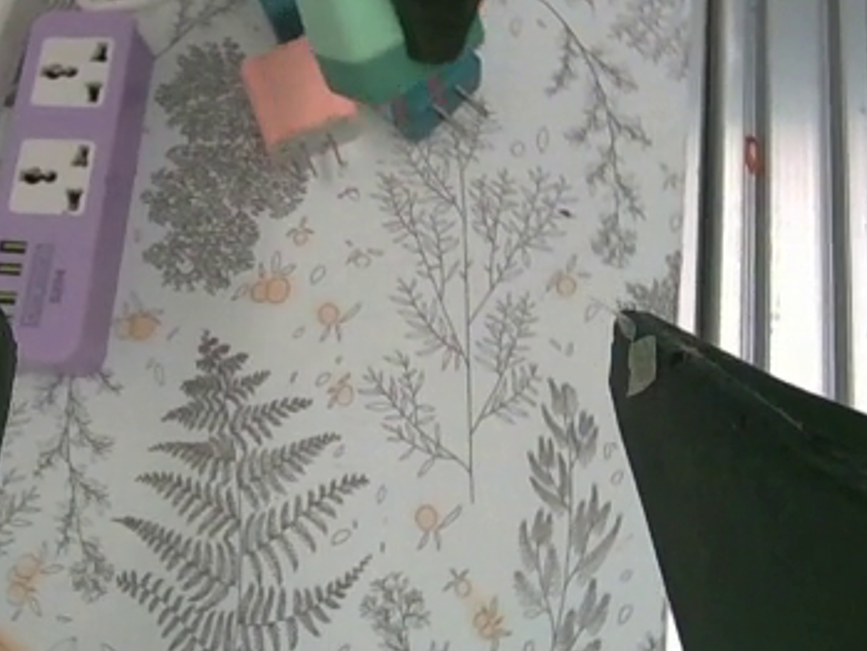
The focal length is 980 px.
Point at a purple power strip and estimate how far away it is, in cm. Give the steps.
Position in the image: (68, 177)
Edge pixels: (32, 370), (92, 14)
Size in the image = √((92 − 32)² + (370 − 14)²) = 361 px
Physical size ≈ 15.9 cm
Distance = focal length × physical size ÷ size in the image = 980 × 15.9 ÷ 361 = 43.2 cm
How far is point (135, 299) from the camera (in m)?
0.420
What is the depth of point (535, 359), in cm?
38.6
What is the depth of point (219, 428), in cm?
39.5
